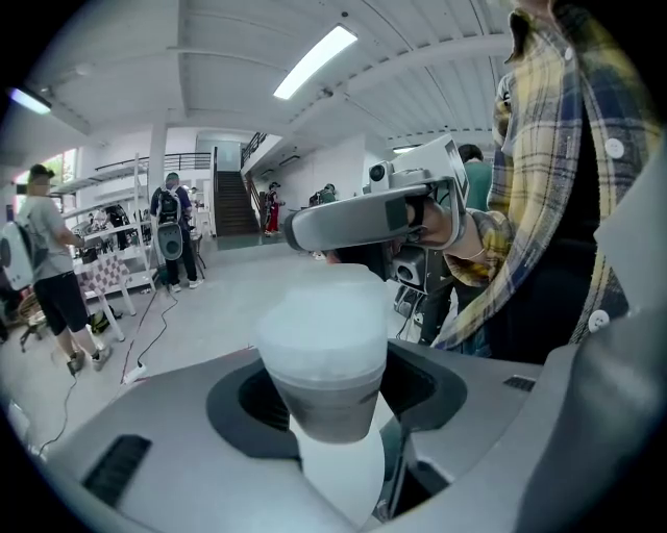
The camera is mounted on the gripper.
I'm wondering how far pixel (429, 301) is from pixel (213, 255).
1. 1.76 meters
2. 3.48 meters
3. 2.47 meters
2. 3.48 meters
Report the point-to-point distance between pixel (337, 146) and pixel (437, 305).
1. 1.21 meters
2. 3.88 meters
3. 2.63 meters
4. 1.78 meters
2. 3.88 meters
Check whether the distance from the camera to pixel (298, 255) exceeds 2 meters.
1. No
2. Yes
2. Yes
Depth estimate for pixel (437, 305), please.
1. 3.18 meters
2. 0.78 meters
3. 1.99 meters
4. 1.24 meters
4. 1.24 meters
